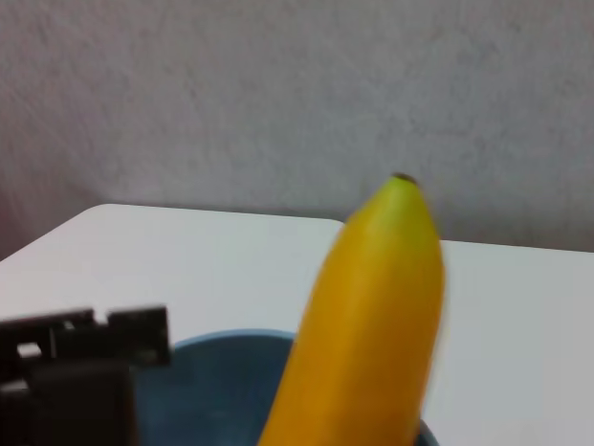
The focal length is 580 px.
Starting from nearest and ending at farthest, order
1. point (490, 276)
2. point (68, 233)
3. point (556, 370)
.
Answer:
point (556, 370)
point (490, 276)
point (68, 233)

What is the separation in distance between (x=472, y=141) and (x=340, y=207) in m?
0.17

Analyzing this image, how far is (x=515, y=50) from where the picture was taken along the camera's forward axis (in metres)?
0.48

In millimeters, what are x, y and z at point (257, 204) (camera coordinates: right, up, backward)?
(-48, 23, -710)

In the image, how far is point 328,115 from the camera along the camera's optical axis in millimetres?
597

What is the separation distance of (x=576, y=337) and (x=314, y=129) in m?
0.33

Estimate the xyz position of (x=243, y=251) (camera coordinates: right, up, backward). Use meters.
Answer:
(-0.057, -0.030, -0.619)

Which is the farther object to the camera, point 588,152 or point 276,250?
point 276,250

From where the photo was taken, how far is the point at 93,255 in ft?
2.25

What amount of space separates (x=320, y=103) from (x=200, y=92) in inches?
6.05

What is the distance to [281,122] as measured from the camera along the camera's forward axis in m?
0.63

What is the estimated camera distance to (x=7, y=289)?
0.65m

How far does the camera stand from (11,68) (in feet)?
2.53

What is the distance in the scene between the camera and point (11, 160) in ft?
2.90

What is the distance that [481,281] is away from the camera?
0.49 m

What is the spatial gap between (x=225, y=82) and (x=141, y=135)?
0.16 m

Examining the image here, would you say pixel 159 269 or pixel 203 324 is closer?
pixel 203 324

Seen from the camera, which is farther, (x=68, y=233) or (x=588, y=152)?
(x=68, y=233)

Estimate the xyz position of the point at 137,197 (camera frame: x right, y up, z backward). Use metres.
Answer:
(-0.220, 0.035, -0.805)

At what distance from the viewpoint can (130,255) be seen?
666 mm

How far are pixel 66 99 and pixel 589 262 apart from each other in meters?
0.64

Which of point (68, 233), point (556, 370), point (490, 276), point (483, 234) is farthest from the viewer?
point (68, 233)

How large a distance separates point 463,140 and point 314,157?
0.17 m
